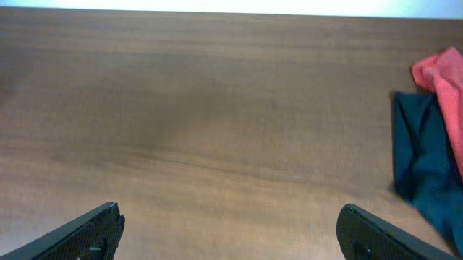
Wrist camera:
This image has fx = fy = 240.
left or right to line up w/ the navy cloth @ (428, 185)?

right

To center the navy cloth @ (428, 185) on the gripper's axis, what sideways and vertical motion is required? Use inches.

right 11.3 inches, down 5.6 inches

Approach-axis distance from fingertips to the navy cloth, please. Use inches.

8.0 inches

